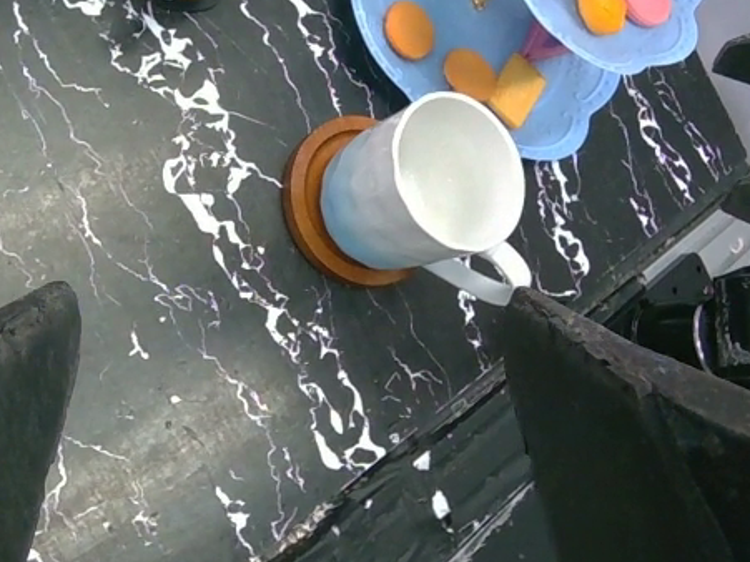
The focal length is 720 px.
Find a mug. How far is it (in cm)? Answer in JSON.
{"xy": [423, 182], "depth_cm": 39.0}
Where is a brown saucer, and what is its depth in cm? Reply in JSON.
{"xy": [325, 142], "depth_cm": 45.0}
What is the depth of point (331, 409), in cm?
42.5
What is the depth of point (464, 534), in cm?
45.1
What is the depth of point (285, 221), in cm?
43.7
